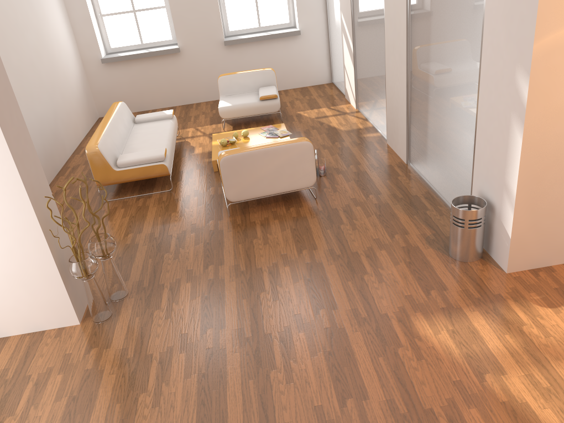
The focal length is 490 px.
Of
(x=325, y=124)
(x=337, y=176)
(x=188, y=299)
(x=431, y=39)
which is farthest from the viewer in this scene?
(x=325, y=124)

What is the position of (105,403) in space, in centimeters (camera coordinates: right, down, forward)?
(-106, 115, 294)

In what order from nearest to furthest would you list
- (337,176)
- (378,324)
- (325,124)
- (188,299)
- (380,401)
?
1. (380,401)
2. (378,324)
3. (188,299)
4. (337,176)
5. (325,124)

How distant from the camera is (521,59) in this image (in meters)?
2.96

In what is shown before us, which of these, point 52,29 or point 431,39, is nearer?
point 431,39

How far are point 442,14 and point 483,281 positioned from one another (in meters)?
2.16

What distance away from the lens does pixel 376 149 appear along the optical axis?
235 inches

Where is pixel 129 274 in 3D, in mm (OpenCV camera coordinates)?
(-1297, 535, 4157)

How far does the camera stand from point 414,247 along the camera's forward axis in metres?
4.01

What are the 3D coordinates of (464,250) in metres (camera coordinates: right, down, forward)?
(1.38, 0.29, 3.70)

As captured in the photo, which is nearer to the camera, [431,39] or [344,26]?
[431,39]

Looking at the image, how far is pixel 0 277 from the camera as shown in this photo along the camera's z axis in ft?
11.1

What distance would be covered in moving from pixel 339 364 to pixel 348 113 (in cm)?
498

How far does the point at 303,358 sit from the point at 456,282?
128 centimetres

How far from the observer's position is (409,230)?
4.25 m

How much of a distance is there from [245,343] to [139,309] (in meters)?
0.97

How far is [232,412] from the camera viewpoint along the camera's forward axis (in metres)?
2.77

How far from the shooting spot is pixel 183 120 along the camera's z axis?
804 cm

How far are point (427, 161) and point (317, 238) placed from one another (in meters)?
1.45

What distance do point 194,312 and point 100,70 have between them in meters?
6.32

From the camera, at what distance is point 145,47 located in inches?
342

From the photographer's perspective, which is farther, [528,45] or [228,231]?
[228,231]

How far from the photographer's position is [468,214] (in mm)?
3556
